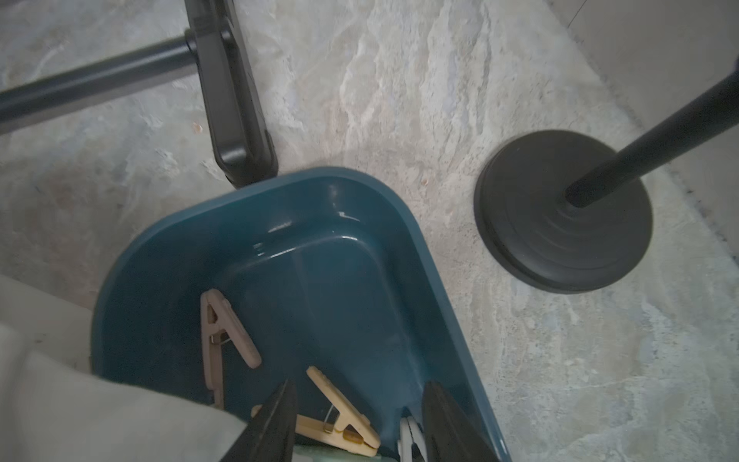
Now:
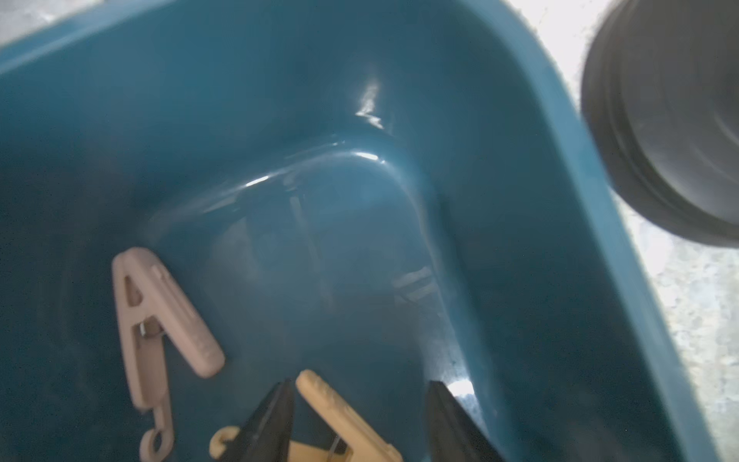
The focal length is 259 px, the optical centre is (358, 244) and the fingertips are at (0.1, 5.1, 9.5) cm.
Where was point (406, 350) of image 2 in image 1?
[374, 353]
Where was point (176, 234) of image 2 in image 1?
[234, 281]
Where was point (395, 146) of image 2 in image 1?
[365, 231]
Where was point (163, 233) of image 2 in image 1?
[227, 280]
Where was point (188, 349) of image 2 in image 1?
[243, 350]
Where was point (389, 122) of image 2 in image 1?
[359, 219]
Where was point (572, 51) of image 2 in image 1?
[467, 182]
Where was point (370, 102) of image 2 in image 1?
[345, 211]
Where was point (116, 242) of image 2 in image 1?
[203, 285]
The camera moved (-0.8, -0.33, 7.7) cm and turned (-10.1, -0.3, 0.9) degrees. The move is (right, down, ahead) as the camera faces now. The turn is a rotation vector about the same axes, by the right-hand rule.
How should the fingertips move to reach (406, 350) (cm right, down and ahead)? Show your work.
Match in image 1: (374, 353)
Lens distortion: small
Corrected for the turn = (374, 353) rotated by (10.1, 0.3, -0.9) degrees = (376, 302)
Shift in y = 302 − 350 = -48 px
Pixels from centre = 302 − 244 = 58 px
Depth = (focal length × move down − pixels from centre × move ahead) / shift = (259 × (-0.33) − 58 × 7.7) / (-48) = (-85.47 − 446.6) / (-48) = -532.07 / (-48) = 11.1 cm
Right of the camera ≈ 2.1 cm
Down from the camera ≈ 4.2 cm
From the fingertips = (right, down, depth) − fingertips = (2.1, 4.2, 11.1) − (0.1, 5.1, 9.5) = (2.0, -0.9, 1.6) cm
Between the fingers? no
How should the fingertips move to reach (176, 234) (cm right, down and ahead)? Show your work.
Match in image 1: (234, 281)
Lens distortion: small
Corrected for the turn = (234, 281) rotated by (10.1, 0.3, -0.9) degrees = (237, 237)
Shift in x = 237 − 176 = 61 px
Pixels from centre = 237 − 358 = -121 px
Depth = (focal length × move right − pixels from centre × move ahead) / shift = (259 × (-0.8) − (-121) × 7.7) / 61 = (-207.2 − (-931.7)) / 61 = 724.5 / 61 = 11.9 cm
Right of the camera = (x − centre x) × depth / focal length = (176 − 358) × 11.9 / 259 = -8.4 cm
Down from the camera = (y − centre y) × depth / focal length = (234 − 244) × 11.9 / 259 = -0.5 cm
From the fingertips = (right, down, depth) − fingertips = (-8.4, -0.5, 11.9) − (0.1, 5.1, 9.5) = (-8.5, -5.6, 2.4) cm
Between the fingers? no
